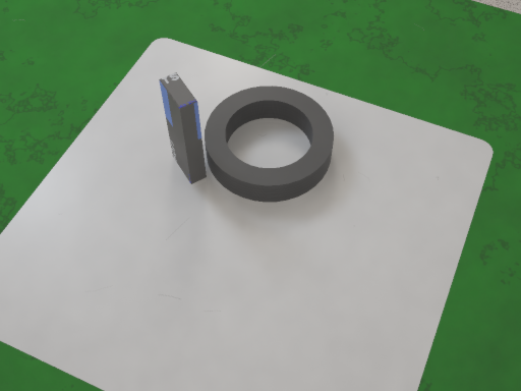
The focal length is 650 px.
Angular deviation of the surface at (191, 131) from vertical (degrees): 0
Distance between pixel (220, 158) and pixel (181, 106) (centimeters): 7.7
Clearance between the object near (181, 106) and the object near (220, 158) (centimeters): 0.6
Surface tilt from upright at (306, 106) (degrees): 89
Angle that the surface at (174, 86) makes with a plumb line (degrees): 90
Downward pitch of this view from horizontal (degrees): 56
